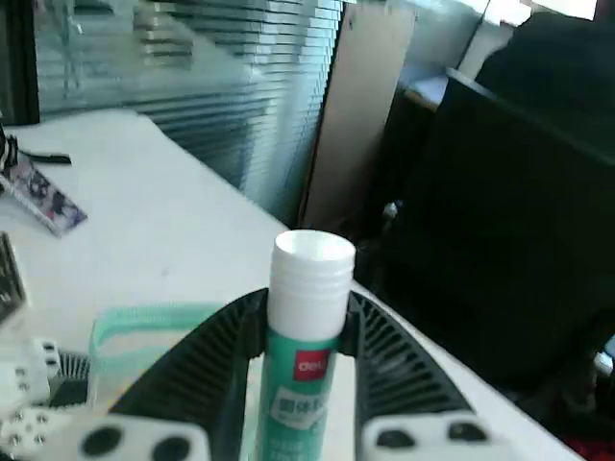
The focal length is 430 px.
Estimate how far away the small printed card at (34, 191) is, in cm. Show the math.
True size ≈ 10.1 cm
Edge pixels: (8, 165), (72, 228)
Apparent size = √((72 − 8)² + (228 − 165)²) = 90 px
Depth = focal length × true size / apparent size = 430 × 10.1 / 90 = 48.3 cm
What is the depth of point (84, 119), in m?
0.714
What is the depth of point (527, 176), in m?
0.720
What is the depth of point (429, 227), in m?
0.913
